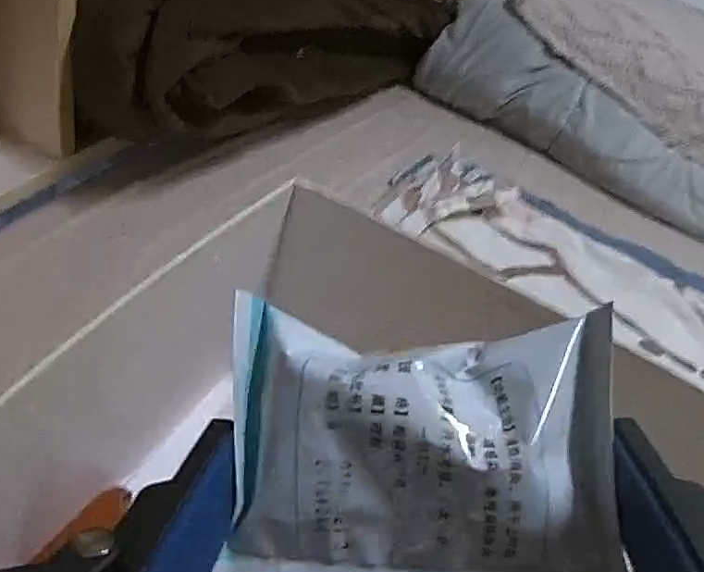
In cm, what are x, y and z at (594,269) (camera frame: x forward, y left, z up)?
(52.3, -23.7, 1.6)

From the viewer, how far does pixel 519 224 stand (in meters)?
0.557

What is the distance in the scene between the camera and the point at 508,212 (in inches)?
22.22

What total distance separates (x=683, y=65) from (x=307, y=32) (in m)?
0.607

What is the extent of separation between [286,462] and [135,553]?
0.038m

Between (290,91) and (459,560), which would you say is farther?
(290,91)

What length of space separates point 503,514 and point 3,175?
18.21 inches

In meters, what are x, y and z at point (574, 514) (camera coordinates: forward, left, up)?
(0.097, -0.042, -0.044)

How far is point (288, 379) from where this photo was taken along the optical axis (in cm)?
11.4

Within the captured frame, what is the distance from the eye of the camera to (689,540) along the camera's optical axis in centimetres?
6.9

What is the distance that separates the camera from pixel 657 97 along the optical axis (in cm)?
72.1

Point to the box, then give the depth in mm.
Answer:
(130, 383), 217 mm

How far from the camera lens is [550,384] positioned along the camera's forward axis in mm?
109

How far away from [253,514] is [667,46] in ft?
3.013

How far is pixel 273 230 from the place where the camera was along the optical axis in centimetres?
28.5

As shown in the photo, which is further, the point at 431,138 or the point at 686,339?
the point at 431,138

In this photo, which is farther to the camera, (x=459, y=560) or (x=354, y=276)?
(x=354, y=276)

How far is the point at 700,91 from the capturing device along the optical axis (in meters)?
0.723
